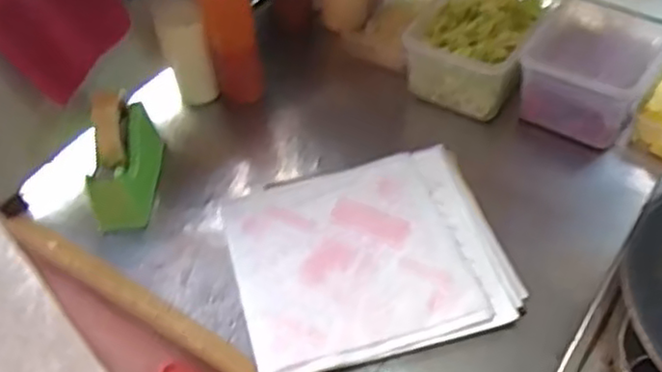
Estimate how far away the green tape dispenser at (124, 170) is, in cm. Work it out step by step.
Endpoints: (116, 94), (106, 232)
True size ≈ 16.6 cm
Size in pixels = sqrt((116 - 106)^2 + (232 - 94)^2) = 138 px
Focal length ≈ 690 px
Distance = focal length * true size / size in pixels = 690 * 16.6 / 138 = 83.0 cm
